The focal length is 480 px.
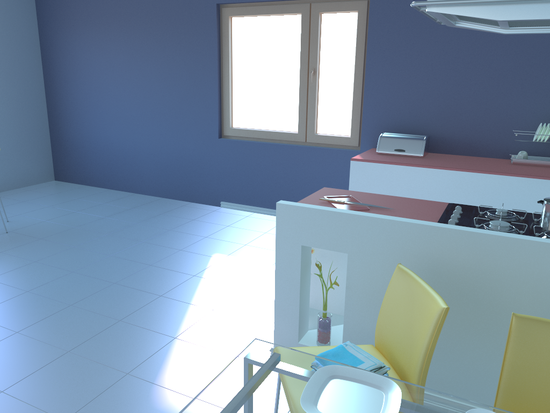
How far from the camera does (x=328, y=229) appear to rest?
2.05 meters

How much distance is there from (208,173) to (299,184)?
3.43ft

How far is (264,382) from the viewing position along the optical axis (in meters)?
1.23

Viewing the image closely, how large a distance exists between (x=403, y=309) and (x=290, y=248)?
66 cm

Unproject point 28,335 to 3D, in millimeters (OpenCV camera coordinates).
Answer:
(-1305, 682, 2524)

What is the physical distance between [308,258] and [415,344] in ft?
2.64

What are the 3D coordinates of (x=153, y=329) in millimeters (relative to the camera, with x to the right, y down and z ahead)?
(-663, 672, 2598)

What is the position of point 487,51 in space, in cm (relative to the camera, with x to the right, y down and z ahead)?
(159, -116, 355)

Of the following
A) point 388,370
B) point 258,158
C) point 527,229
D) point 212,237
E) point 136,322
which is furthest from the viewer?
point 258,158

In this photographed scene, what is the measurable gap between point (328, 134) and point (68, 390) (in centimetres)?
301

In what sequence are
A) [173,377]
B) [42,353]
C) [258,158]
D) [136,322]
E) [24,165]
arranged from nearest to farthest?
[173,377] → [42,353] → [136,322] → [258,158] → [24,165]

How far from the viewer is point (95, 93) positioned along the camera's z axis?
540 cm

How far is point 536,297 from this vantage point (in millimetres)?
1735

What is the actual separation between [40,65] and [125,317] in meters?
4.20

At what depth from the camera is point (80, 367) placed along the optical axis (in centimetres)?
226

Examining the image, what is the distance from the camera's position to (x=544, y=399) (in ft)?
4.39

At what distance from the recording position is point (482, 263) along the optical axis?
1.79m

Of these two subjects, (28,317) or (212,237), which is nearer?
(28,317)

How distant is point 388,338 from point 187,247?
7.92 feet

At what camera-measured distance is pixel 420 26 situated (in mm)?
3717

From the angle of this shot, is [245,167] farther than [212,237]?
Yes

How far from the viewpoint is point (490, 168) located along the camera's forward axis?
129 inches

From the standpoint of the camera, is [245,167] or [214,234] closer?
[214,234]
